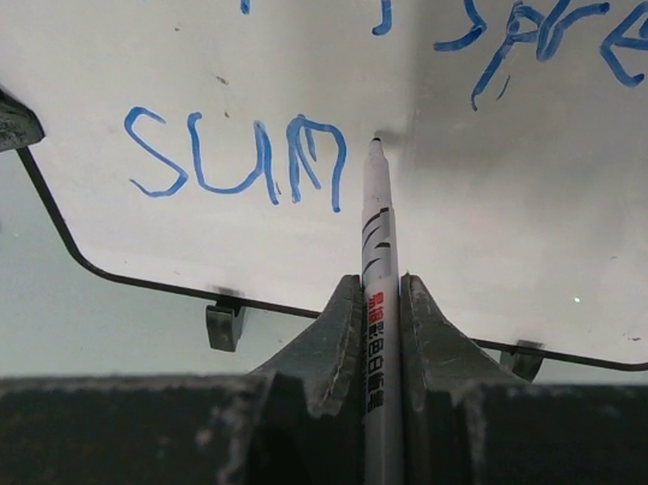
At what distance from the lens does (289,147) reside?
0.189 m

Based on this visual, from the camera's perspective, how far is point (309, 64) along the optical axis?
16.2cm

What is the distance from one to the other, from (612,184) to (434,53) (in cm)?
7.7

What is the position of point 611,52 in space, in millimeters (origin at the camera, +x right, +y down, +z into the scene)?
(81, -54, 135)

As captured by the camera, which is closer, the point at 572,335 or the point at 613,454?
the point at 613,454

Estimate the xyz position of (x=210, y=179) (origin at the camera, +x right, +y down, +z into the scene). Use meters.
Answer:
(-0.044, -0.025, 0.212)

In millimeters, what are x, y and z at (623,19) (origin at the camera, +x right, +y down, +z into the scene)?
(80, -60, 128)

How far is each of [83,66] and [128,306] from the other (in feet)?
0.490

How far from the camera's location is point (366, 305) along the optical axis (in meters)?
0.115

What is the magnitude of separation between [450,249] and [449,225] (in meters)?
0.014

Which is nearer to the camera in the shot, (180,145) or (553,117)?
(553,117)

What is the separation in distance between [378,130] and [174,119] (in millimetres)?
75

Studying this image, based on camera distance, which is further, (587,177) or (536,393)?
(587,177)

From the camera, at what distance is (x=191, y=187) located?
0.715ft

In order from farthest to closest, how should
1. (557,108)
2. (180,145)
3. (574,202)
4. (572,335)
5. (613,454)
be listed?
(572,335) → (180,145) → (574,202) → (557,108) → (613,454)

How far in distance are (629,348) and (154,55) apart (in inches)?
9.21

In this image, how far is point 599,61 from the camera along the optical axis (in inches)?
5.42

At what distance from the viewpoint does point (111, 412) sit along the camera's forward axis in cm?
3.5

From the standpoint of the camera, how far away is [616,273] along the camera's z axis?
19.5cm

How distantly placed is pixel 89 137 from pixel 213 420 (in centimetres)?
20.3

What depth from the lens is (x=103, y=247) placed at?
26.6 cm

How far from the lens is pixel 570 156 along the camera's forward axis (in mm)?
163

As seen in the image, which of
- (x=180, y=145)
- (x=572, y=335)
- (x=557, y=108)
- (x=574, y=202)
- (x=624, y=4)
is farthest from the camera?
(x=572, y=335)
